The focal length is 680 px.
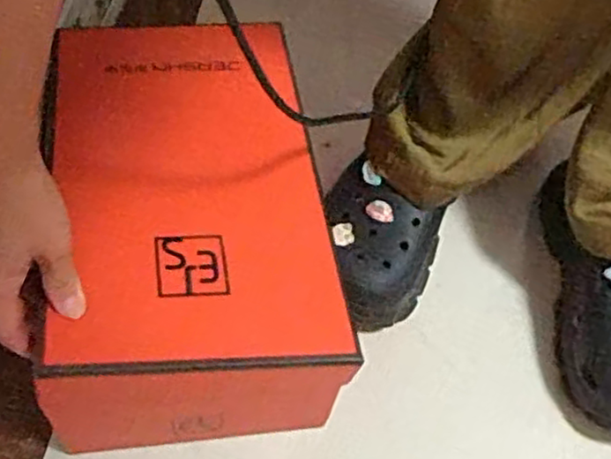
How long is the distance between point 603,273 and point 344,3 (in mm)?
612

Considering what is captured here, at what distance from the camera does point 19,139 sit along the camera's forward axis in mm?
346

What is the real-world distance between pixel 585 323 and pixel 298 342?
9.67 inches

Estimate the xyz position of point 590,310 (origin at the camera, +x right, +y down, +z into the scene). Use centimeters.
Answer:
(21.1, 6.1, 56.1)

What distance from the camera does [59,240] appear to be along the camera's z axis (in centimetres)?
38.2

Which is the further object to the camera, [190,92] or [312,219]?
[190,92]

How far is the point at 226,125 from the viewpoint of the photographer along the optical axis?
53.5 cm

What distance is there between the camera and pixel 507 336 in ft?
1.970

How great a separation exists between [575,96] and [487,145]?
0.068 m

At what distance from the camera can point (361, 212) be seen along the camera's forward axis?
1.886 ft

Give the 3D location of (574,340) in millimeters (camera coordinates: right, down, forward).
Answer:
(201, 84, 564)

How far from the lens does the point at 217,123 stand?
0.535m

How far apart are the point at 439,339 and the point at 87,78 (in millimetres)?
363

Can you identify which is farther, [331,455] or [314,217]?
[331,455]

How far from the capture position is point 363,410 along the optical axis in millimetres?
568

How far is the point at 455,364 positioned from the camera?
0.592 m

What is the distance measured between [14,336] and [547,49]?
42.6 cm

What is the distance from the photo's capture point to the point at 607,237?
1.822 ft

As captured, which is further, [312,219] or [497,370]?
[497,370]

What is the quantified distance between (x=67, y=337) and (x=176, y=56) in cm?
26.6

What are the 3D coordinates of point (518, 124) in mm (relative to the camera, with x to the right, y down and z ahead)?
(158, -80, 547)
